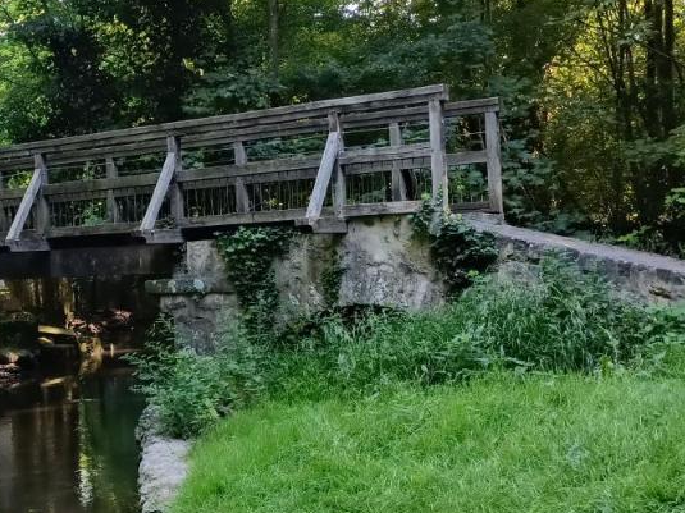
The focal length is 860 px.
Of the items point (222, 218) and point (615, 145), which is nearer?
point (222, 218)

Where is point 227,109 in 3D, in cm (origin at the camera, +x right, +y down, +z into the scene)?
(-177, -223, 1299)

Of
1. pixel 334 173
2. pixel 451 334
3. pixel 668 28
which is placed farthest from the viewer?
pixel 668 28

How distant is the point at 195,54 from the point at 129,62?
43.5 inches

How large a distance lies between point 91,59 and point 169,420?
29.0ft

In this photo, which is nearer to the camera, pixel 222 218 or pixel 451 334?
pixel 451 334

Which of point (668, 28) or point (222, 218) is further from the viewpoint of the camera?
point (668, 28)

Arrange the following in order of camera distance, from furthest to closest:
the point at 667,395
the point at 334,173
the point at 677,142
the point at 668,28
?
1. the point at 668,28
2. the point at 677,142
3. the point at 334,173
4. the point at 667,395

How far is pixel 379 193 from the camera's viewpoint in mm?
8903

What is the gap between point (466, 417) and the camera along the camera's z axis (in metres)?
5.14

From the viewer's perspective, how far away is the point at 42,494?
27.4 feet

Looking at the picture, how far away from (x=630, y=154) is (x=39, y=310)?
1324 centimetres

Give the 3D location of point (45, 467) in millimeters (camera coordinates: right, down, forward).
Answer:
(-3399, 2415, 9440)

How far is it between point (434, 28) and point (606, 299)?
728cm

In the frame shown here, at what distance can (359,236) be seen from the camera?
7.89 metres

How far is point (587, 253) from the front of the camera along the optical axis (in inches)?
272

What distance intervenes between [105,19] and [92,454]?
24.2 feet

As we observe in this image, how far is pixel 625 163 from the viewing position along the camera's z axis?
44.3 feet

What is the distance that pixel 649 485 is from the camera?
3904 mm

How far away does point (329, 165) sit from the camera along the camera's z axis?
25.7ft

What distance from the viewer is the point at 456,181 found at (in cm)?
944

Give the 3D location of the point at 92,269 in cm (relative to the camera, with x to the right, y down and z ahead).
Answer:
(-285, 15, 954)

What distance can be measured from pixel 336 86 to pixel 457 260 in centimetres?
589
